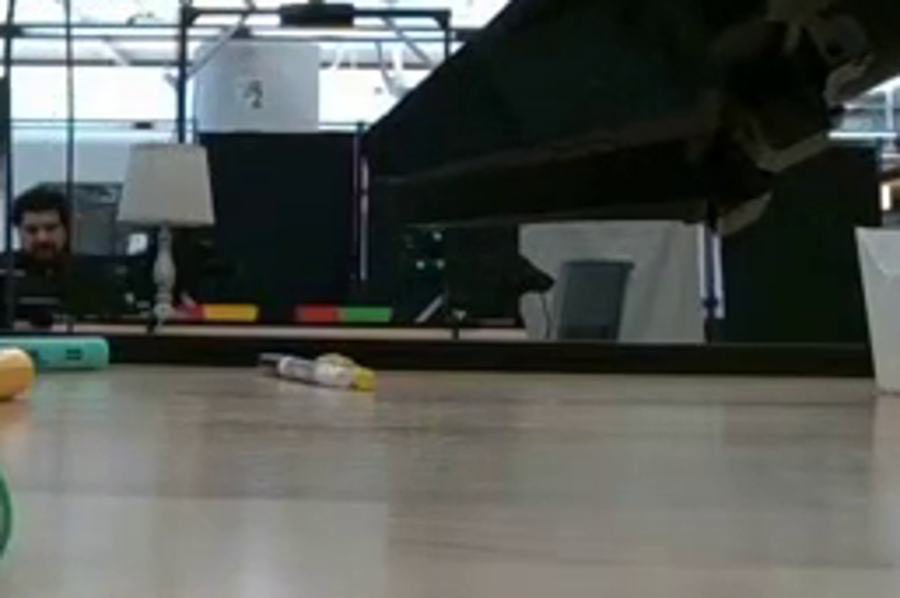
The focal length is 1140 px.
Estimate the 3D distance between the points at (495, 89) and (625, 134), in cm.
2.9
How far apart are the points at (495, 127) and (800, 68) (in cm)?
6.9
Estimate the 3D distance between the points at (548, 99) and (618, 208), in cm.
6.1
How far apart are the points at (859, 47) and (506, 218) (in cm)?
9.4
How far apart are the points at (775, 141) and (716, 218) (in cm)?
2.6
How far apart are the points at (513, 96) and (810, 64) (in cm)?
6.3
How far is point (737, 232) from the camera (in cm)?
33.1
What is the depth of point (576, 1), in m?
0.241
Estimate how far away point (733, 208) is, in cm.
31.0
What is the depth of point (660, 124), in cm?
22.7
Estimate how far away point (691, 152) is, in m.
0.297
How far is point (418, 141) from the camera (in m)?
0.249
